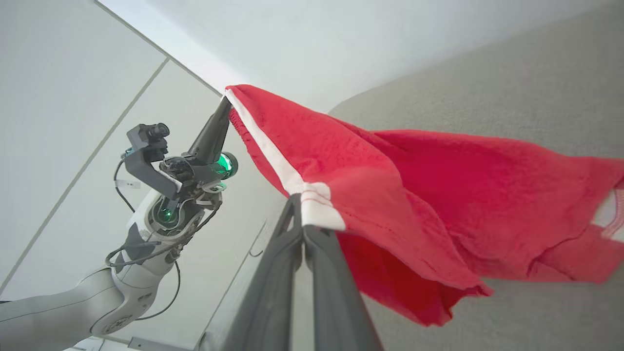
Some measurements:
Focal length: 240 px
Query: What depth would a depth sensor at the camera report for the spot at <435, 114>?
A. 221mm
B. 418mm
Result: B
Query: I want to know how far the spot at <544, 251> is from the camera.
A. 408mm
B. 49mm
C. 201mm
D. 99mm
Result: C
Query: Which is further off, the spot at <462, 326> or the spot at <401, 52>?
A. the spot at <462, 326>
B. the spot at <401, 52>
Result: B
Query: Now find how far the spot at <499, 272> is from the spot at <544, 251>.
A. 39mm
B. 68mm
Result: A
Query: What's the distance from my viewpoint to the spot at <406, 328>?
A. 124mm
B. 390mm
C. 266mm
D. 181mm
Result: C
